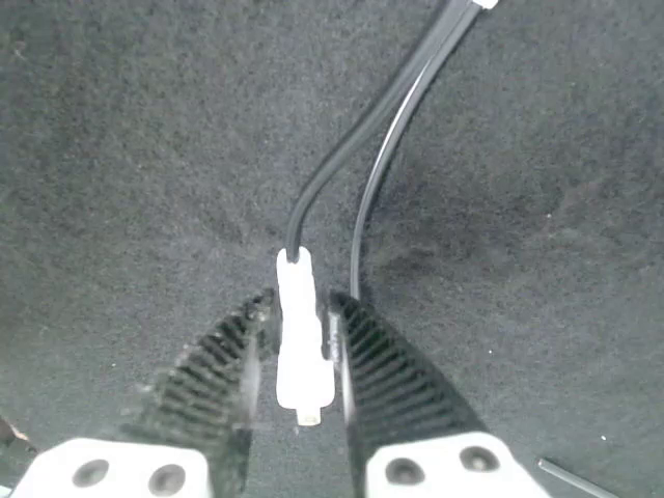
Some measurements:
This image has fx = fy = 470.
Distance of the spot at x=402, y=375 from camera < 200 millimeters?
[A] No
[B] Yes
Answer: B
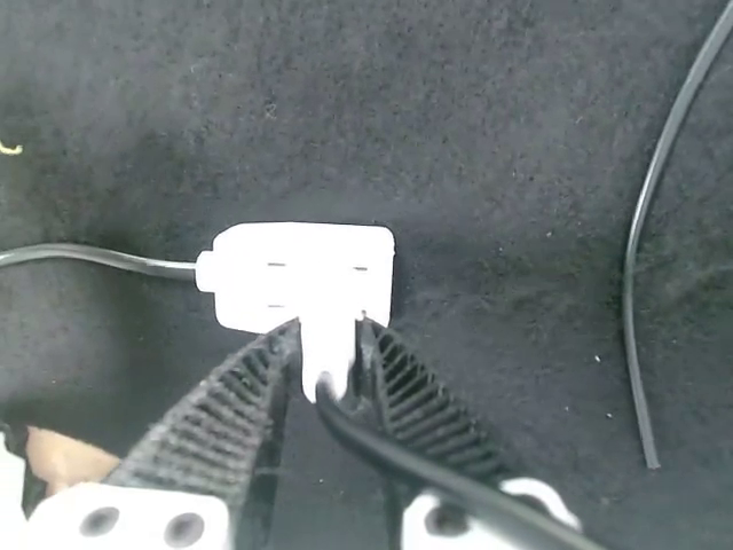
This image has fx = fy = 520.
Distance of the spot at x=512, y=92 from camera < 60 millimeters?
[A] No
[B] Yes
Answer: A
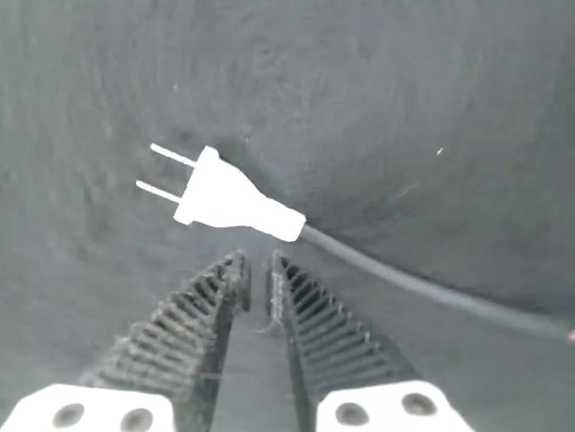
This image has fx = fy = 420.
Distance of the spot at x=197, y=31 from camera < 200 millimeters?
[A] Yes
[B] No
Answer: A
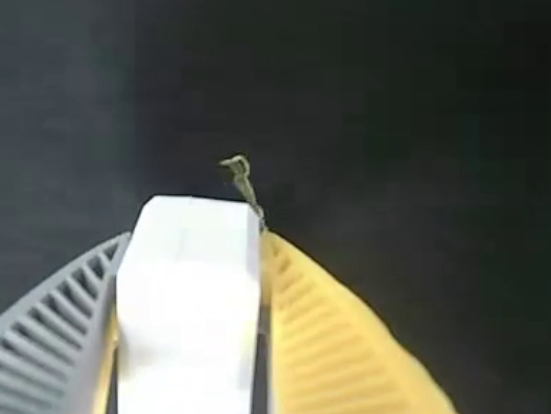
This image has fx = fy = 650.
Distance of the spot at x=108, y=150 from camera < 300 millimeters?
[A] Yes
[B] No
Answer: A
